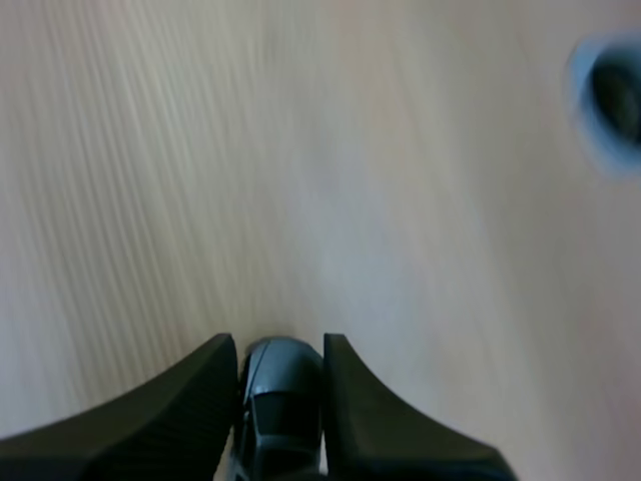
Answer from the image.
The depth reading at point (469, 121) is 17.8 cm.
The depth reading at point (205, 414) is 9.0 cm.
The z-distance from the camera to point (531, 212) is 17.8 cm.
